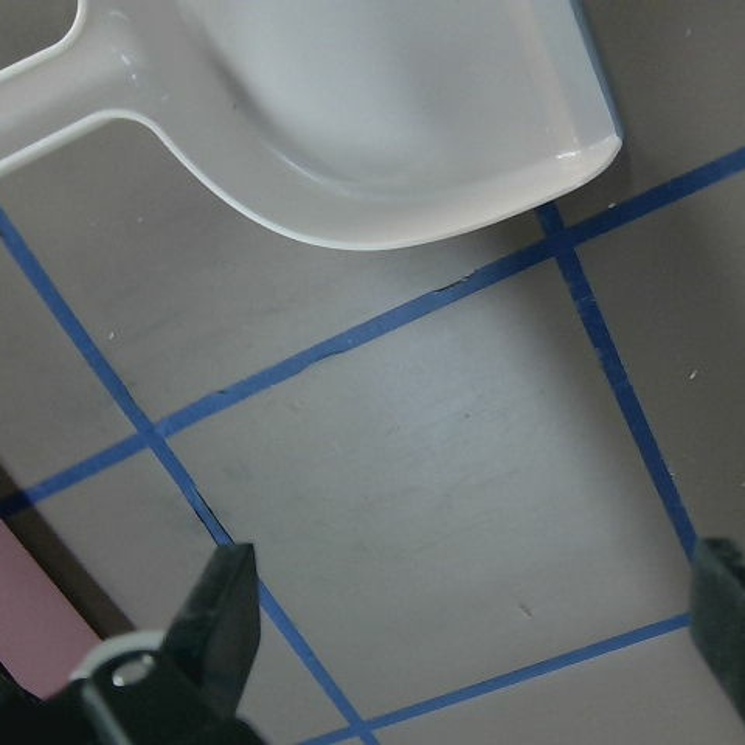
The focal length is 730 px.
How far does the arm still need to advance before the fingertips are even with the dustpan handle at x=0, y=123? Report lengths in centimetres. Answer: About 12.0 centimetres along the axis.
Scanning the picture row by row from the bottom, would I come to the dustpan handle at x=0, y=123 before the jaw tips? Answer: No.
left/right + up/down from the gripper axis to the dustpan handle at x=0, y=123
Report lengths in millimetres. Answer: It's 165 millimetres left and 104 millimetres up.
